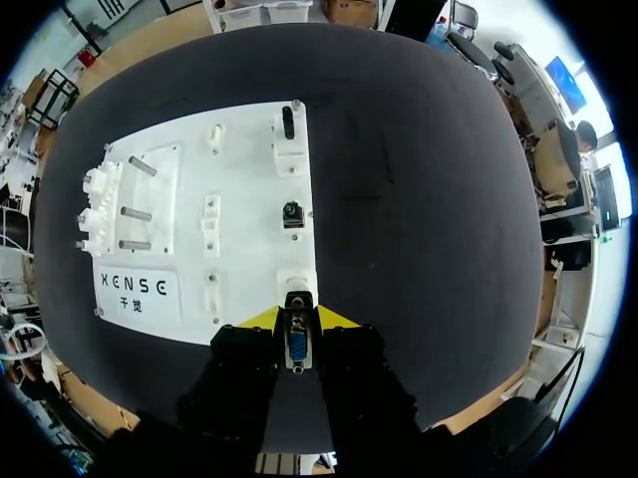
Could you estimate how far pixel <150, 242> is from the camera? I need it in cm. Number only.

17.3

